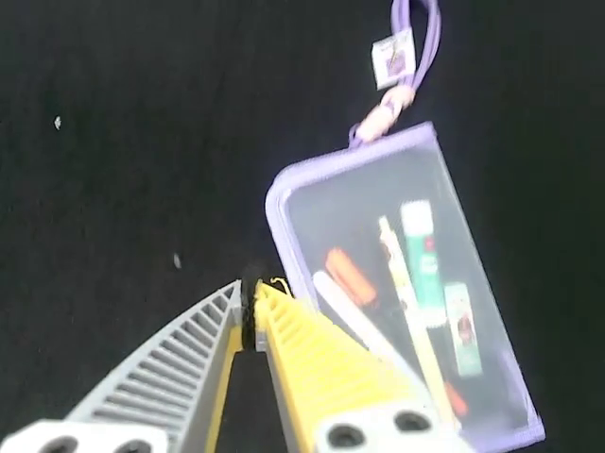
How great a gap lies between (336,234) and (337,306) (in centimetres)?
5.4

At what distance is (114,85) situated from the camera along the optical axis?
13.53 inches

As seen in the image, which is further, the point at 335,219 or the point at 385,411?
the point at 335,219

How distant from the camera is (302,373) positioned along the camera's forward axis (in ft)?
0.312

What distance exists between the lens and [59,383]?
0.308m

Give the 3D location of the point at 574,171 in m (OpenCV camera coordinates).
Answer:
(0.212, -0.042, 0.334)

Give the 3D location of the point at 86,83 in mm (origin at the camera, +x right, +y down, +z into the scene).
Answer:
(-173, -114, 344)

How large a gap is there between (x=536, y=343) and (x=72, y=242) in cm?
35.4

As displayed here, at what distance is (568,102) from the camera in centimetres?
34.0

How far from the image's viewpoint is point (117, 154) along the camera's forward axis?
336 mm

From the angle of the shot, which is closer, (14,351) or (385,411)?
(385,411)

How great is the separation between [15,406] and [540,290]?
39.3cm

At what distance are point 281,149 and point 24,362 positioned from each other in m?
0.246

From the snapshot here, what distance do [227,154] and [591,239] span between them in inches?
11.31

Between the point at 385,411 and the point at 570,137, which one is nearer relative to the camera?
the point at 385,411

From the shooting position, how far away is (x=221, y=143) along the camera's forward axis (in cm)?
33.5

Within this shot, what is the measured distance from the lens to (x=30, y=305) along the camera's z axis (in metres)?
0.317

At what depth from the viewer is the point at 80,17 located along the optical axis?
35.1cm

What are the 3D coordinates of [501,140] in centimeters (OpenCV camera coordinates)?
(15.7, -6.7, 33.7)

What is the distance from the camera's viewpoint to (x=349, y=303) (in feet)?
1.042

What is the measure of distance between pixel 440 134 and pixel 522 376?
0.623 ft
